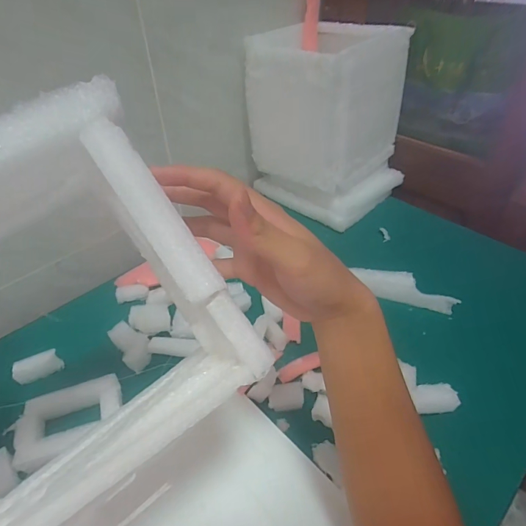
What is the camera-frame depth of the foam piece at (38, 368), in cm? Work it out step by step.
Edges: (12, 377), (62, 359)
Actual size across the view ≈ 7.0 cm
Apparent size = sqrt((62 - 12)^2 + (377 - 359)^2) = 53 px
Focal length ≈ 390 px
Distance from the camera = focal length * actual size / apparent size = 390 * 7.0 / 53 = 51.5 cm
